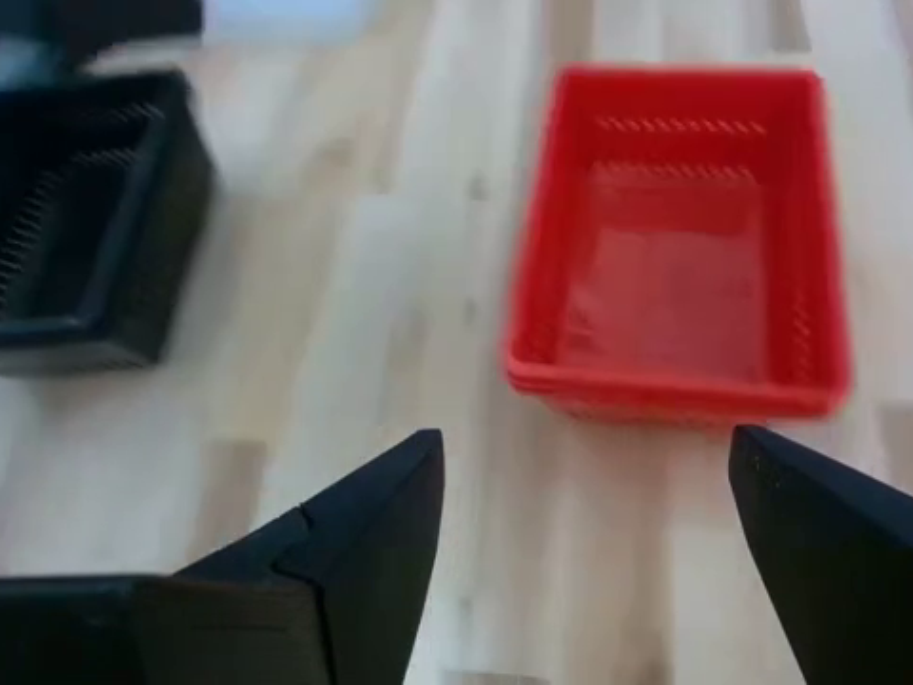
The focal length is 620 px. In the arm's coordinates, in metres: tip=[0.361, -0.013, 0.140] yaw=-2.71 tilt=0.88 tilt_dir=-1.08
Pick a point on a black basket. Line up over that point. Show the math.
Black basket: pixel (58, 219)
Spot straight below the gripper: (584, 595)
Error right in the picture ≈ -0.288 m
Error up in the picture ≈ 0.200 m
Picture right, in the arm's axes = (cos(yaw), sin(yaw)) = (cos(-2.71), sin(-2.71)) = (-0.908, -0.418)
Picture up, in the arm's axes = (-sin(yaw), cos(yaw)) = (0.418, -0.908)
Move = error right × picture right + error up × picture up = -0.288 × (-0.908, -0.418) + 0.200 × (0.418, -0.908) = (0.345, -0.061) m
Goal = tip + move = (0.361, -0.013) + (0.345, -0.061) = (0.706, -0.074) m
Length of the move = √(0.345² + (-0.061)²) = 0.350 m
Lined up before moving (within 0.02 m)? 0.350 ≥ 0.02, so no
